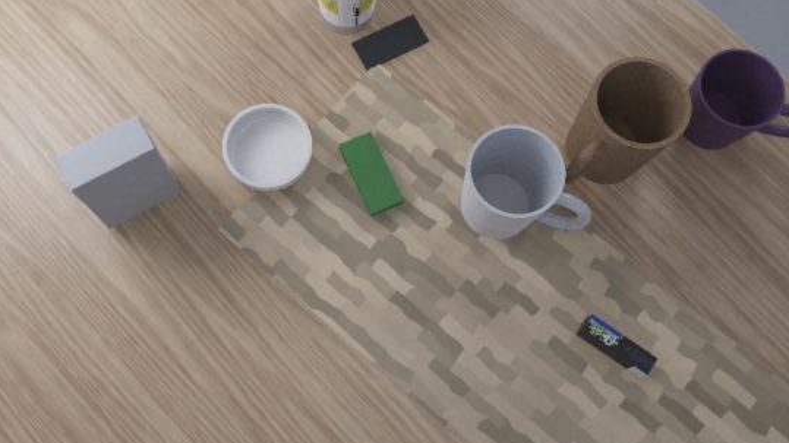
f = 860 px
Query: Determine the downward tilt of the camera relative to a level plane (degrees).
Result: around 74 degrees
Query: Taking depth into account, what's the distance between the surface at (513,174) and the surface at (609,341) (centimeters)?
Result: around 16 centimetres
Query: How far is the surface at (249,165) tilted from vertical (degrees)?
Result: around 90 degrees
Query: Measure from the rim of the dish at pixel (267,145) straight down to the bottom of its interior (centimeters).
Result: around 2 centimetres
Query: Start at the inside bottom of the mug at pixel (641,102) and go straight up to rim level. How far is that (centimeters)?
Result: around 10 centimetres
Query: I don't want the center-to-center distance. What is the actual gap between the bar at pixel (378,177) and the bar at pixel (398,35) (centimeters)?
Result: around 6 centimetres
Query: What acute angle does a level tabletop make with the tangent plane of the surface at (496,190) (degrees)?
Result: around 0 degrees
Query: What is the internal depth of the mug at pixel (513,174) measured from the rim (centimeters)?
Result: around 9 centimetres
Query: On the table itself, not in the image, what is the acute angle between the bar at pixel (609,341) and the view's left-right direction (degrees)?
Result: around 35 degrees
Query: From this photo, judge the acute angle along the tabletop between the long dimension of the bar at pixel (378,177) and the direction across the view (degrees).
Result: around 65 degrees
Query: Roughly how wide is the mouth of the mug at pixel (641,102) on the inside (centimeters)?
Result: around 7 centimetres
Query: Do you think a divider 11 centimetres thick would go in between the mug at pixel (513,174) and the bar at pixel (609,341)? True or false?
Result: false
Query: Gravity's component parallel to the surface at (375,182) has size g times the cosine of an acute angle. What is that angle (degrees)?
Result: around 90 degrees
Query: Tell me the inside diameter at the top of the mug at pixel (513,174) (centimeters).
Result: around 7 centimetres
